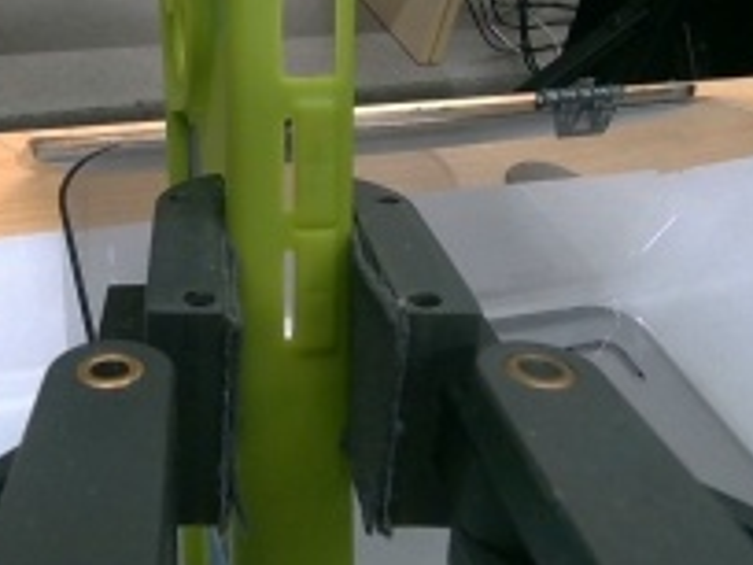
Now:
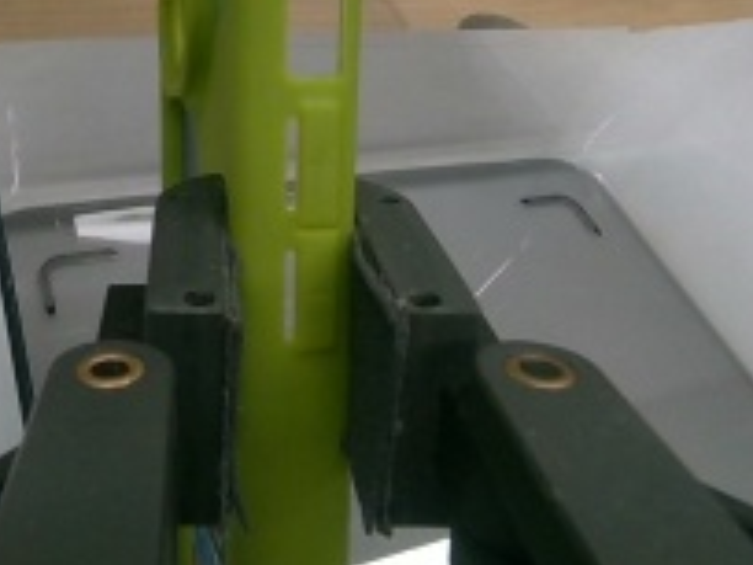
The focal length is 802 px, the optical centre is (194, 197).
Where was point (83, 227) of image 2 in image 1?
hidden
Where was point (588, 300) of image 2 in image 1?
hidden
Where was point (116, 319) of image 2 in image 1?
on the gripper
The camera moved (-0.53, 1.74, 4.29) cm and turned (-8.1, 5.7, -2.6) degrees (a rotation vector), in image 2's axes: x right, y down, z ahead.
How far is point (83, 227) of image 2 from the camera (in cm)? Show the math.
Same point in image 1: hidden, so can't triangulate
Depth ≈ 23.0 cm
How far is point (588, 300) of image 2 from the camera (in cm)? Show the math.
Same point in image 1: hidden, so can't triangulate
Depth ≈ 25.1 cm
